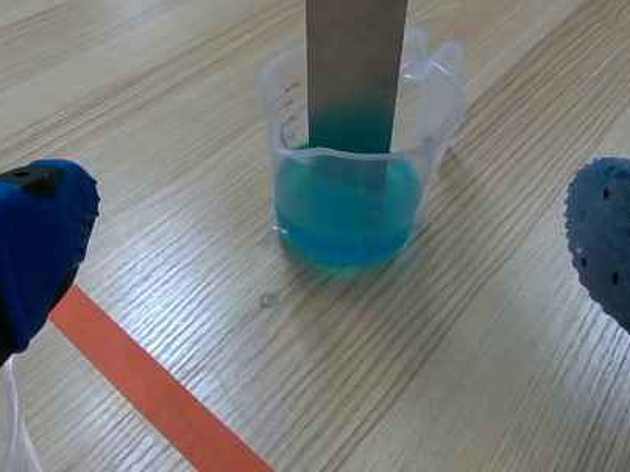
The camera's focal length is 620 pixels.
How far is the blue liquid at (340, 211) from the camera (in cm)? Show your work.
Actual span ≈ 6.8 cm
Edges: (276, 209), (416, 214)
Span in pixels = sqrt((416 - 276)^2 + (214 - 209)^2) = 140 px
Distance from the camera = focal length * actual span / span in pixels = 620 * 6.8 / 140 = 30.1 cm
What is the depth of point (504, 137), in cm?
38.9
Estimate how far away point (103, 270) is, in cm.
30.8
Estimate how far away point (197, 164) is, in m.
0.368
